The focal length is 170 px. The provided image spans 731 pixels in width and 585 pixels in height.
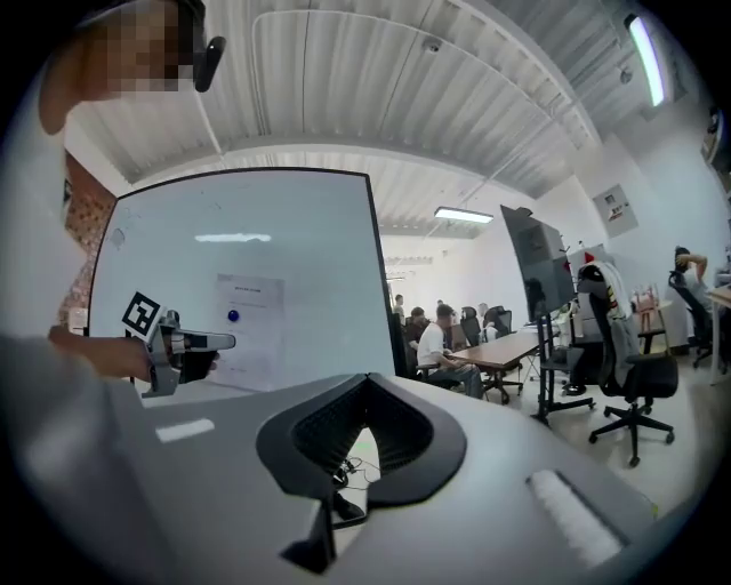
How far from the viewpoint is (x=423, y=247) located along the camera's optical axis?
147.96 inches

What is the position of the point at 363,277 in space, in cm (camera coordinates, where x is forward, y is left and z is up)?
(53.5, 1.0, 3.7)

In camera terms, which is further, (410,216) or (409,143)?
(410,216)

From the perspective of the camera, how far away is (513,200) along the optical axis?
235.1 cm

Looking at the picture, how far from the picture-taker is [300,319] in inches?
17.71

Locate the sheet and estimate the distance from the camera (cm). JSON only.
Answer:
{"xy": [249, 314], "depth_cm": 41.1}

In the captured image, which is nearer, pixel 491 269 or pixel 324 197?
pixel 324 197

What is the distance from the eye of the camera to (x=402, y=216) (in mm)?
3025

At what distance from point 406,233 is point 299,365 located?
3.33 meters

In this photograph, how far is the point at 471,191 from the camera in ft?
7.33

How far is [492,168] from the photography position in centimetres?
182.5

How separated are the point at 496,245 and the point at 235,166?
14.096 feet

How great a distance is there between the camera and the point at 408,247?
371.1 centimetres

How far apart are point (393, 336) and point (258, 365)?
0.39 m

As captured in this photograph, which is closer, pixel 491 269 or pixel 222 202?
pixel 222 202

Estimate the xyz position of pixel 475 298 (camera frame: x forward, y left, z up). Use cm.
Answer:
(312.9, -217.8, -19.5)

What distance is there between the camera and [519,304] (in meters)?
2.39

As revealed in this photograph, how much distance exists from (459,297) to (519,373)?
1.96 metres
